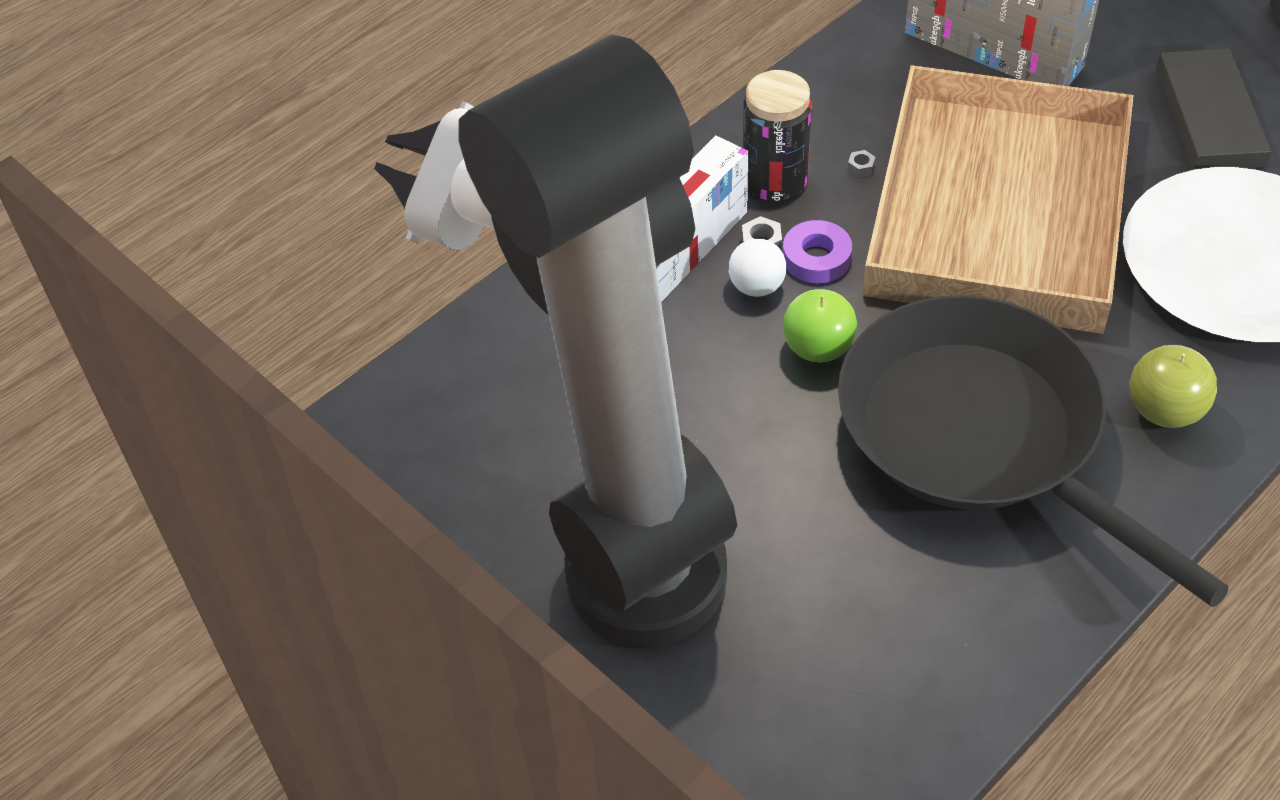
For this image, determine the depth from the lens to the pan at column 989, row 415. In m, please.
1.55
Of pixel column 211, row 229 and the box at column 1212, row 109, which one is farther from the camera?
pixel column 211, row 229
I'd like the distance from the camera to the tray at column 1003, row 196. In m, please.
1.72
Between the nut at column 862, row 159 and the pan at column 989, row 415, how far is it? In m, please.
0.35
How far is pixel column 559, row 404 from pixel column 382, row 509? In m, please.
0.60
